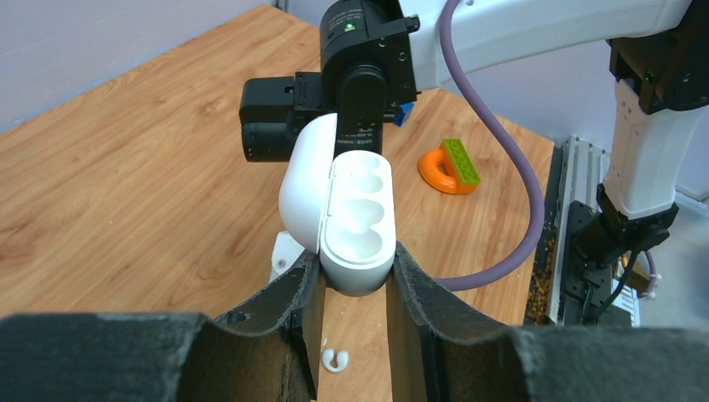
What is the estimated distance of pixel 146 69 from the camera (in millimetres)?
596

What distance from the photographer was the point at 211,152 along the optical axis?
52.3cm

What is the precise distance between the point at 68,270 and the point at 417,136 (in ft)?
1.740

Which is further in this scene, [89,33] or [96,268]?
[89,33]

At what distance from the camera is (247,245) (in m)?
0.446

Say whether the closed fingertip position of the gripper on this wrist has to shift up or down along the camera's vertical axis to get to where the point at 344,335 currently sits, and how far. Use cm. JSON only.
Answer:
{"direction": "down", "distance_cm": 13.0}

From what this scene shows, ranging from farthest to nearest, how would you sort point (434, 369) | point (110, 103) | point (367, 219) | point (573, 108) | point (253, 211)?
point (573, 108)
point (110, 103)
point (253, 211)
point (367, 219)
point (434, 369)

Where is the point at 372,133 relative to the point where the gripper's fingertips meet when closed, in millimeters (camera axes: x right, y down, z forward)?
(11, -74, 140)

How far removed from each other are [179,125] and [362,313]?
1.263ft

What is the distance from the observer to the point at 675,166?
376 millimetres

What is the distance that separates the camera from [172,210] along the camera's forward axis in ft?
1.481

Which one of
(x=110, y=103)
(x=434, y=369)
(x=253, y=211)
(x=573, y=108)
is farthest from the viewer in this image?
(x=573, y=108)

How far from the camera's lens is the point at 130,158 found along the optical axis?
483 mm

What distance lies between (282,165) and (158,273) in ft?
0.723

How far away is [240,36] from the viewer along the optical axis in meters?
0.715

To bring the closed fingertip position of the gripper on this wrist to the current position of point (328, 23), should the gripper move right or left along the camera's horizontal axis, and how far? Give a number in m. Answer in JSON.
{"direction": "left", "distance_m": 0.022}

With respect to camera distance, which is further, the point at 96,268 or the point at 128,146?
the point at 128,146

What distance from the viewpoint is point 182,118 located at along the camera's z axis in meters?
0.549

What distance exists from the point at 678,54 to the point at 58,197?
2.034 feet

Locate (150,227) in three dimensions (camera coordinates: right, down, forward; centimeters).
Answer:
(-25.3, 2.8, 43.1)

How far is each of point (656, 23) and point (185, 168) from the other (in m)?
0.514

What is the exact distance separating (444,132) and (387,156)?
0.145 meters

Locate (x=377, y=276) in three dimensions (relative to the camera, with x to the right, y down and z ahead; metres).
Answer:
(0.005, 0.022, 0.110)

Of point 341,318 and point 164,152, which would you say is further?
point 164,152

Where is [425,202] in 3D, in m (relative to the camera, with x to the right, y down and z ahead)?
(0.099, -0.003, 0.557)

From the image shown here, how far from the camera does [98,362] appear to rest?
3.2 cm

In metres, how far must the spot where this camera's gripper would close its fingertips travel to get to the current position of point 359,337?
0.292
